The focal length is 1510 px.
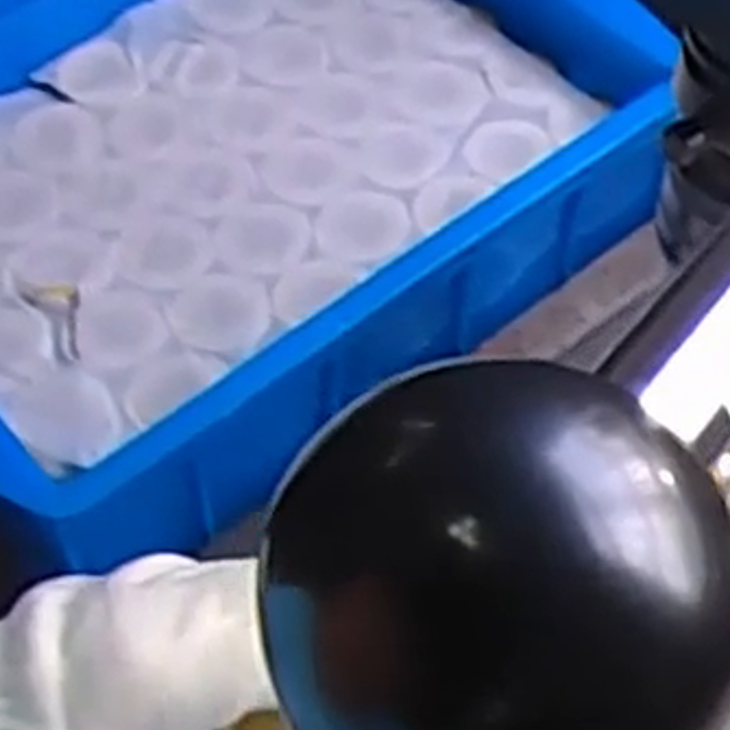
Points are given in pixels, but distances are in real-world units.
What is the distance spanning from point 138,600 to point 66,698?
36mm

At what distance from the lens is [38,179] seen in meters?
0.640

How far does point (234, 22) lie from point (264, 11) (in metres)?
0.016

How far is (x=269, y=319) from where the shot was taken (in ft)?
1.955

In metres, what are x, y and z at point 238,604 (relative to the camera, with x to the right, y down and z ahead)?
(-0.038, 0.072, 0.451)

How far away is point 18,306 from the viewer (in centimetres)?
59.4

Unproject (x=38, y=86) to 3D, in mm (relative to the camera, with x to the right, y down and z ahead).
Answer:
(-146, -124, 668)

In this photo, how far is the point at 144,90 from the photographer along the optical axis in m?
0.665

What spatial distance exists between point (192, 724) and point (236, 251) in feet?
0.777

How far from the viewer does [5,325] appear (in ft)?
1.929

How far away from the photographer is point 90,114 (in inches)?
25.85

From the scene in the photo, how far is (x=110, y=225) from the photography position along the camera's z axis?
0.625 m

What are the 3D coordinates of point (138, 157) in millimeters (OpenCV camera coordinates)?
(-98, -89, 647)

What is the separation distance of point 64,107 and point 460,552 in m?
0.582

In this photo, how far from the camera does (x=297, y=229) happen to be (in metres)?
0.622

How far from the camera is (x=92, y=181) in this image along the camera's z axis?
2.107 feet

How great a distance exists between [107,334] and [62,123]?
120 mm
